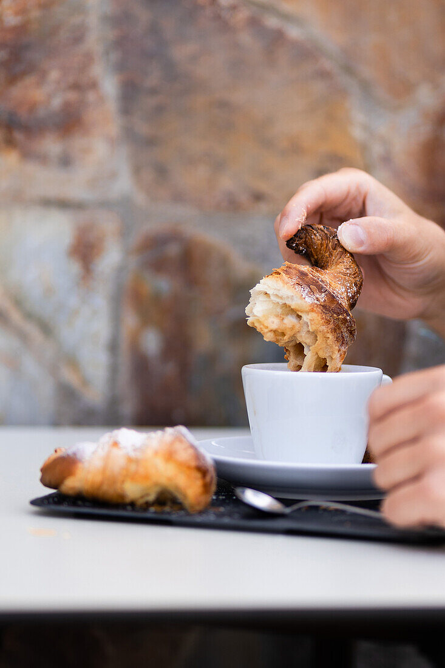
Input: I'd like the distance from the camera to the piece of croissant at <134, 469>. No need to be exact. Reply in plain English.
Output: The camera sees the piece of croissant at <134, 469> at a depth of 0.58 metres.
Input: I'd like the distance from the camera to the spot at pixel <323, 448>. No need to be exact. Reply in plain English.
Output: The camera sees the spot at pixel <323, 448> at a depth of 0.66 metres.
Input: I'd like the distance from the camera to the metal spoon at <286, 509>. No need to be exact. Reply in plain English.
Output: The camera sees the metal spoon at <286, 509> at a depth of 0.59 metres.
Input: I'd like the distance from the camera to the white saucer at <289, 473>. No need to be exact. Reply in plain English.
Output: The camera sees the white saucer at <289, 473> at a depth of 0.61 metres.
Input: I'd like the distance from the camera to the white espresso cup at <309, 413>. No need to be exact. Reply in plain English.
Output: The camera sees the white espresso cup at <309, 413> at a depth of 0.65 metres.
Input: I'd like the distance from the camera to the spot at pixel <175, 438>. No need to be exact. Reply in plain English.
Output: The camera sees the spot at pixel <175, 438> at a depth of 0.59 metres.
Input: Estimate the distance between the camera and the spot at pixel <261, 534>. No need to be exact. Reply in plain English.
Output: The depth of the spot at pixel <261, 534> is 0.58 metres.
